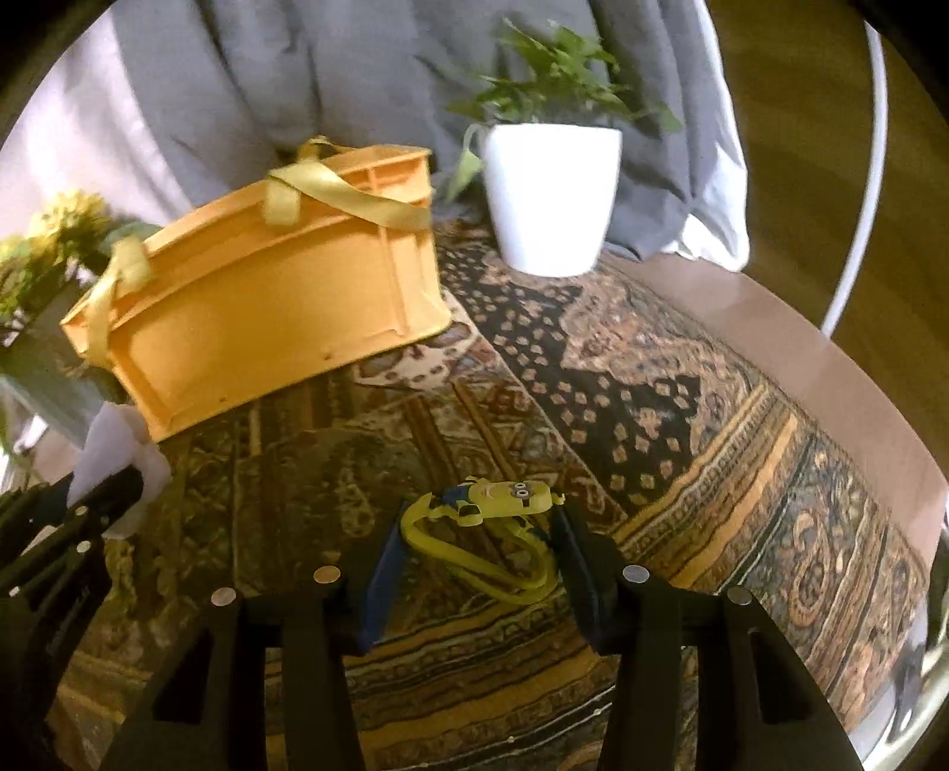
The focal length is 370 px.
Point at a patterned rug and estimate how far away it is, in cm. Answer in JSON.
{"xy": [585, 386], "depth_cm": 23.6}
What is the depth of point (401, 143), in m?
0.316
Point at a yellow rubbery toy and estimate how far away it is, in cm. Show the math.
Position in the image: (505, 507)
Endpoints: (401, 532), (548, 544)
Apparent size = sqrt((548 - 401)^2 + (544 - 532)^2) = 147 px
Real size: about 4.3 cm
Distance from the camera = focal length * real size / apparent size = 370 * 4.3 / 147 = 10.8 cm
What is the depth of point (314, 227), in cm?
18.0
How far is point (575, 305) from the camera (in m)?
0.307
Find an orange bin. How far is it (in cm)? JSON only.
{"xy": [248, 306], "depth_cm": 20.2}
